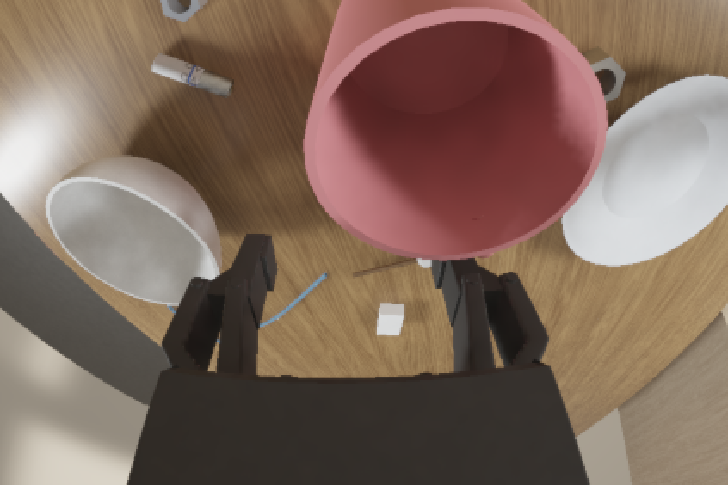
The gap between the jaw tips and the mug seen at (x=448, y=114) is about 8.6 centimeters.
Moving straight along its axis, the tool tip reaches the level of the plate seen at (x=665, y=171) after 5.9 centimeters.
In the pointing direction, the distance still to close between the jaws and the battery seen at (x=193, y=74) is 6.0 centimeters.
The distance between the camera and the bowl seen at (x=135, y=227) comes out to 26.4 centimeters.
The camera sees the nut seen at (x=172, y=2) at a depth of 15.1 centimeters.
